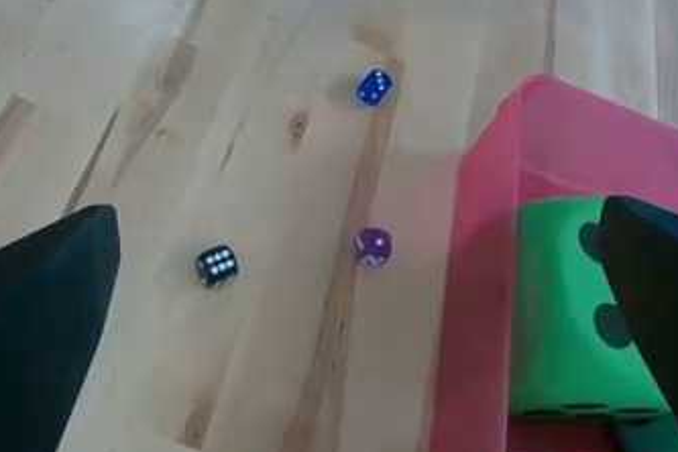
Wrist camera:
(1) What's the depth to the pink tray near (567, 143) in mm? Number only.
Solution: 348
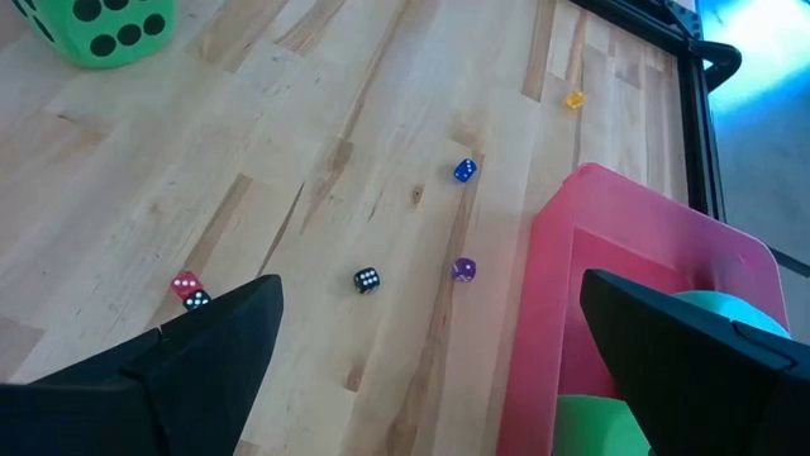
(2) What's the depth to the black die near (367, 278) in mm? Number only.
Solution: 277
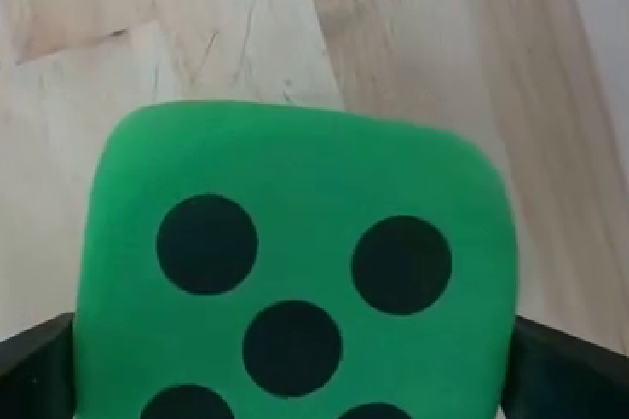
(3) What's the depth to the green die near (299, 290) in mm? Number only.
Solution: 93
